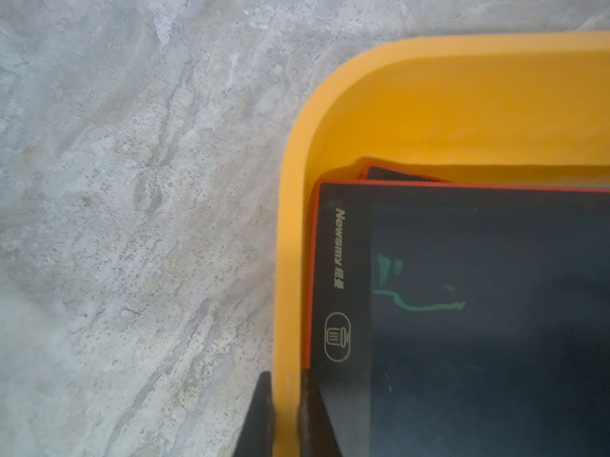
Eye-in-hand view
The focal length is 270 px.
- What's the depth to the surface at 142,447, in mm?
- 135 mm or so.
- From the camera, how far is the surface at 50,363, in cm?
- The camera is 13.7 cm from the surface at 50,363.
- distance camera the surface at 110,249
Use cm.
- Somewhere near 14.7 cm.
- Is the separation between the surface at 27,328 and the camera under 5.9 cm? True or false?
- false
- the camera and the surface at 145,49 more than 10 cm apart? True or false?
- true
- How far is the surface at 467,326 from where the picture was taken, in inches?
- I'd estimate 5.1 in.
